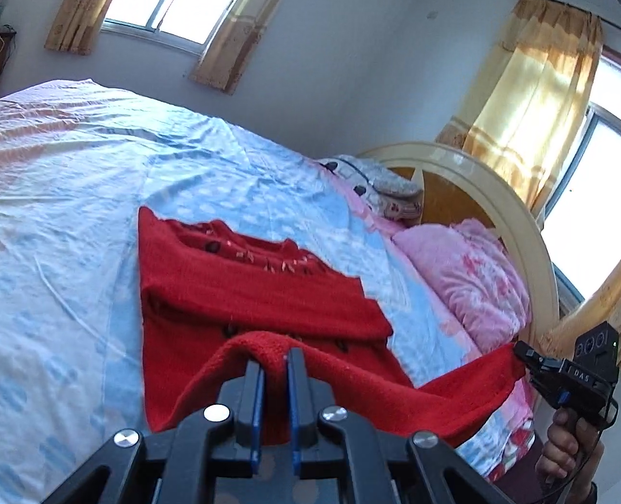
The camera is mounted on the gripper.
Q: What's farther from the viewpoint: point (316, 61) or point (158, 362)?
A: point (316, 61)
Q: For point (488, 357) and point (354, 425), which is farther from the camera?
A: point (488, 357)
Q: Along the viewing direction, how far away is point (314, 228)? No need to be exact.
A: roughly 717 millimetres
